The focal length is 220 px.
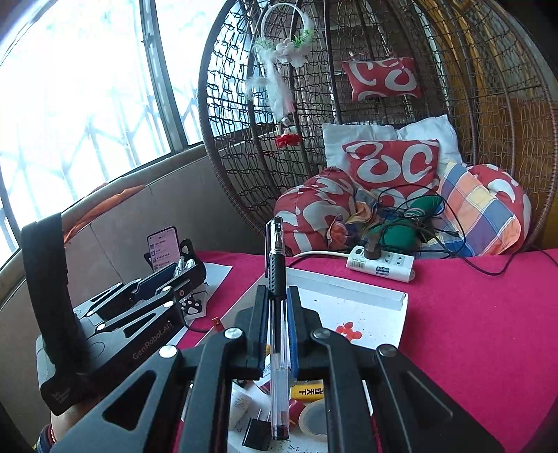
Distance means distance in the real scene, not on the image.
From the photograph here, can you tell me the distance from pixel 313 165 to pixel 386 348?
814mm

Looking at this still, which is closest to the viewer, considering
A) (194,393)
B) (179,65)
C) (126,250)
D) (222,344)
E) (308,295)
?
(194,393)

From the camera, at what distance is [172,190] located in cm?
56.6

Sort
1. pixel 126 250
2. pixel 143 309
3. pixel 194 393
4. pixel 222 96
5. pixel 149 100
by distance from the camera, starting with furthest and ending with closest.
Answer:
pixel 149 100, pixel 222 96, pixel 126 250, pixel 143 309, pixel 194 393

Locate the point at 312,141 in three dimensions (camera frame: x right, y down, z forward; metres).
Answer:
(0.145, -0.380, 0.809)

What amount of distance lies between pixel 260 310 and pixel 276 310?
2.1cm

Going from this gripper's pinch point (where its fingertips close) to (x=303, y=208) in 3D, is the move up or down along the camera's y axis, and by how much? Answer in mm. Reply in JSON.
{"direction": "up", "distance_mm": 98}

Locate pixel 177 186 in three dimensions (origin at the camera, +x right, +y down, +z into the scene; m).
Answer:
(-0.296, -0.144, 0.583)

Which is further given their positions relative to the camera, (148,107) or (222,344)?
(148,107)

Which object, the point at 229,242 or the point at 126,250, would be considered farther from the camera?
the point at 229,242

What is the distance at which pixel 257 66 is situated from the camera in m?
0.547

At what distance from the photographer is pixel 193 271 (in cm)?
18.0

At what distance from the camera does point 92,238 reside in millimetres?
353

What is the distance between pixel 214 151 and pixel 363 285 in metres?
0.446

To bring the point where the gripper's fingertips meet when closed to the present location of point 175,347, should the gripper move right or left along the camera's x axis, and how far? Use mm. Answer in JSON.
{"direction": "left", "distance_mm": 40}

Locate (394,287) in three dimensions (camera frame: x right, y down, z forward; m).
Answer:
(0.207, 0.092, 0.330)

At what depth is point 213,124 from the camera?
496 mm

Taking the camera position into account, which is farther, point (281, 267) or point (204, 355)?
point (281, 267)

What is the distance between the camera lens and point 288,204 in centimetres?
52.2

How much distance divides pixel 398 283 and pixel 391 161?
52.1 centimetres

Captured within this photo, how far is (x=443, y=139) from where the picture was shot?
1.873 ft

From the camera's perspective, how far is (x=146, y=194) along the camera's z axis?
1.607ft

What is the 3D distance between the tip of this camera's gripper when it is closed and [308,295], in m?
0.261

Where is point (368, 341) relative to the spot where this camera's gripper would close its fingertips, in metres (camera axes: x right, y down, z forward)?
(0.131, 0.117, 0.134)

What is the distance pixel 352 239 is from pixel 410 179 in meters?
0.384

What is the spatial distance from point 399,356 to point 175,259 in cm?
41.2

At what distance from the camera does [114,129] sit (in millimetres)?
530
